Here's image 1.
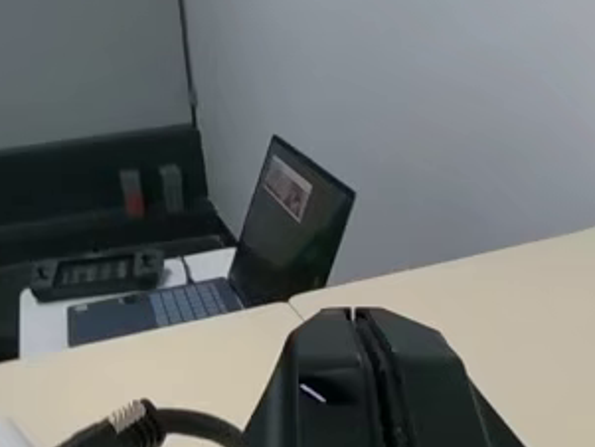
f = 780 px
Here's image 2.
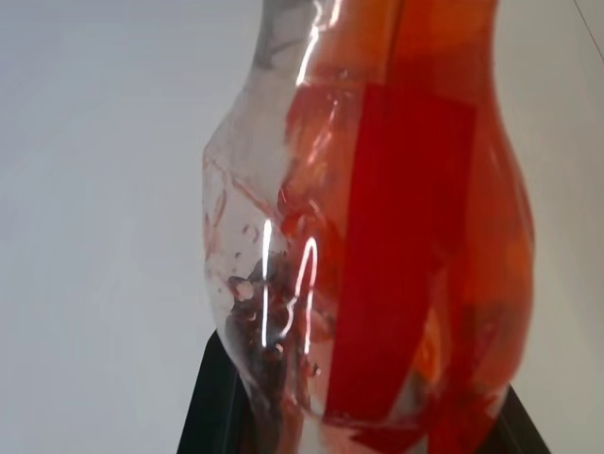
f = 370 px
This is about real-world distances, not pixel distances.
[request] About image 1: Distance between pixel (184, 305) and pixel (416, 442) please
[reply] 94 cm
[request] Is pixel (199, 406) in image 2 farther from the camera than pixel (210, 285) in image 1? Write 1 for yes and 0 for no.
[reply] 0
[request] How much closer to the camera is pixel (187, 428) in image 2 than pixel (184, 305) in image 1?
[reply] 93 cm
